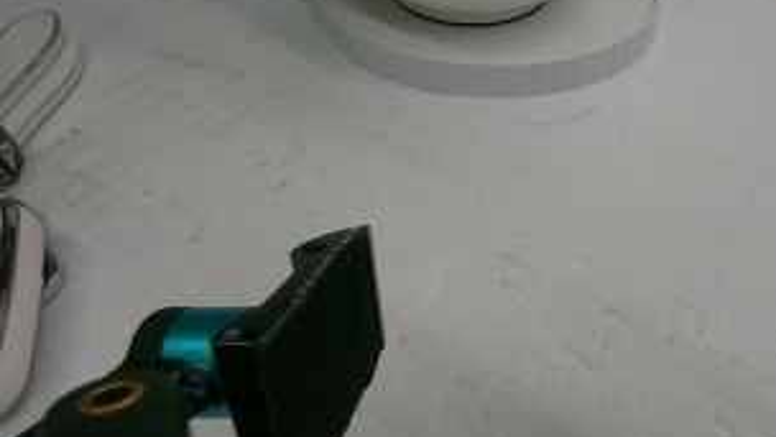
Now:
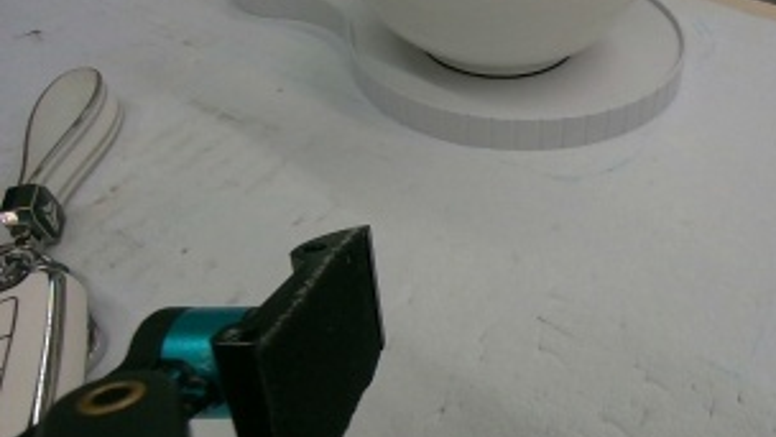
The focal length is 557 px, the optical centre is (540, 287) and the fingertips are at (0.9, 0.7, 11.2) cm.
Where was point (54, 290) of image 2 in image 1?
[7, 221]
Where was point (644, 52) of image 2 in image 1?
[618, 0]
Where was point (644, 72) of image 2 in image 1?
[618, 21]
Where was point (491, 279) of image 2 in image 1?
[456, 218]
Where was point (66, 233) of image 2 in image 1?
[24, 173]
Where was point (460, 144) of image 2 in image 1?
[429, 91]
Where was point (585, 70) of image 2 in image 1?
[558, 18]
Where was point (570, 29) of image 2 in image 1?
out of view
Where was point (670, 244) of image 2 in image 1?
[636, 186]
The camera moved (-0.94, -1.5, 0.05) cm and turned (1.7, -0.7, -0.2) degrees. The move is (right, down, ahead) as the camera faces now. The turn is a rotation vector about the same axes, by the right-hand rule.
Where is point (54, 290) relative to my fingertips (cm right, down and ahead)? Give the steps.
Same point in image 1: (7, 221)
Lens distortion: small
Corrected for the turn = (7, 221) rotated by (-1.7, 0.7, 0.2) degrees = (22, 237)
Parallax in y = 237 - 290 = -53 px
Pixels from centre = 237 - 287 = -50 px
Depth = (focal length * move down - pixels from centre * move ahead) / parallax = (557 * (-1.5) - (-50) * 0.05) / (-53) = (-835.5 - (-2.5)) / (-53) = -833 / (-53) = 15.7 cm
Right of the camera = (x - centre x) * depth / focal length = (54 - 540) * 15.7 / 557 = -13.7 cm
Down from the camera = (y - centre y) * depth / focal length = (290 - 287) * 15.7 / 557 = 0.1 cm
From the fingertips = (right, down, depth) - fingertips = (-13.7, 0.1, 15.7) - (0.9, 0.7, 11.2) = (-14.6, -0.6, 4.5) cm
Between the fingers? no
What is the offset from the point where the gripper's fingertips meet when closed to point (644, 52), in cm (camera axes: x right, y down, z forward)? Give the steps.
Same point in image 1: (618, 0)
Lens distortion: small
Corrected for the turn = (618, 0) rotated by (-1.7, 0.7, 0.2) degrees = (625, 20)
Parallax in y = 20 - 52 = -32 px
Pixels from centre = 20 - 287 = -267 px
Depth = (focal length * move down - pixels from centre * move ahead) / parallax = (557 * (-1.5) - (-267) * 0.05) / (-32) = (-835.5 - (-13.35)) / (-32) = -822.15 / (-32) = 25.7 cm
Right of the camera = (x - centre x) * depth / focal length = (644 - 540) * 25.7 / 557 = 4.8 cm
Down from the camera = (y - centre y) * depth / focal length = (52 - 287) * 25.7 / 557 = -10.8 cm
From the fingertips = (right, down, depth) - fingertips = (4.8, -10.8, 25.7) - (0.9, 0.7, 11.2) = (3.9, -11.5, 14.5) cm
Between the fingers? no
